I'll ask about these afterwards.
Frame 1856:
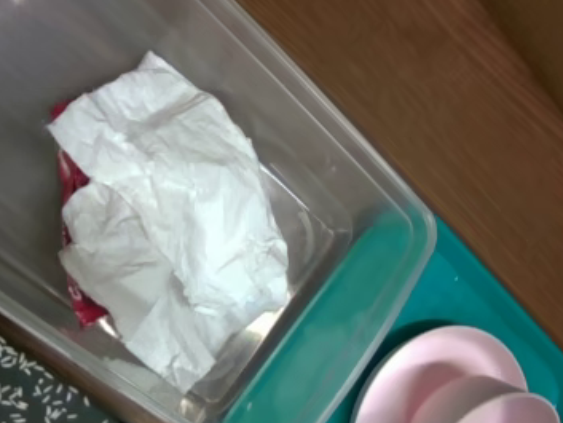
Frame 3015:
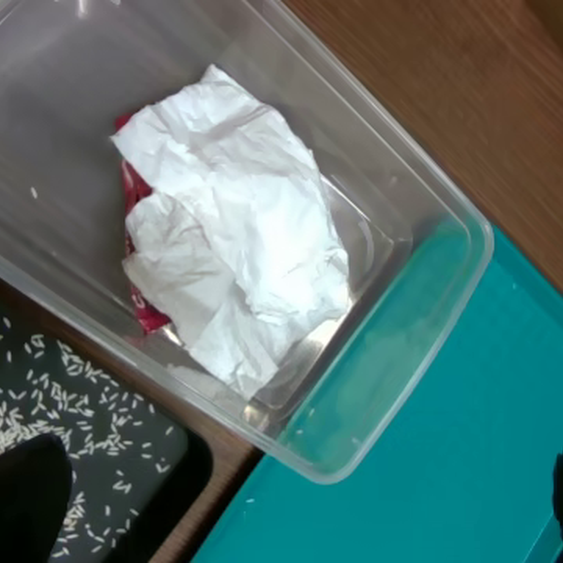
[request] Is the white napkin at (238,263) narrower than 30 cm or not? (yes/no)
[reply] Yes.
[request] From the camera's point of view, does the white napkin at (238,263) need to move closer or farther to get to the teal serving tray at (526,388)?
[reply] farther
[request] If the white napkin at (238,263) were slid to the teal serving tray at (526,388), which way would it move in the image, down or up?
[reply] down
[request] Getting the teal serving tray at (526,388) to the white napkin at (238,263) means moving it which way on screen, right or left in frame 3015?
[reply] left
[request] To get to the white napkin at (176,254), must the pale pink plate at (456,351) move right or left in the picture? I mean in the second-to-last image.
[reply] left
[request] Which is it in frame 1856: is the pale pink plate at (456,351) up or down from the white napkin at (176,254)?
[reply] down
